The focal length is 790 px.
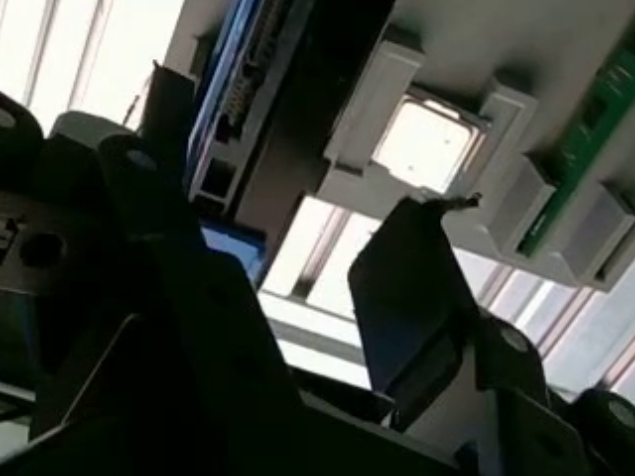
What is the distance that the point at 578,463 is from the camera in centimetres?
9.3

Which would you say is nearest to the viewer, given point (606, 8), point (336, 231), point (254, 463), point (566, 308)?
point (254, 463)

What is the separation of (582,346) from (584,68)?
0.462 feet

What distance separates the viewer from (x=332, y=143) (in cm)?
15.7

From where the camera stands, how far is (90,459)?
0.070 metres

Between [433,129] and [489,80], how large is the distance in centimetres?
2.8

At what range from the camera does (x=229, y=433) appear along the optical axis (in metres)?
0.070

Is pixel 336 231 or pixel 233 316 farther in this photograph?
pixel 336 231

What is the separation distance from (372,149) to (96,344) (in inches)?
8.90

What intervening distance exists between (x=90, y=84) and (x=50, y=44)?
2.1 cm

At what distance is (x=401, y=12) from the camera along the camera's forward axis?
29.1cm

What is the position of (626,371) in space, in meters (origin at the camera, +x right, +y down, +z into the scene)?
(0.146, 0.064, 0.394)

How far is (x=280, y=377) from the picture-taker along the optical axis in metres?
0.080

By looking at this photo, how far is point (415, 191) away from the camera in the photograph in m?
0.325

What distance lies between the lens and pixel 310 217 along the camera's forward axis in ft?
1.122

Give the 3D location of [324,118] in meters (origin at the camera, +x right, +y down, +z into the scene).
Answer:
(0.001, -0.023, 0.153)

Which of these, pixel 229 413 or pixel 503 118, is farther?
pixel 503 118

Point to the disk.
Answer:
(278,18)
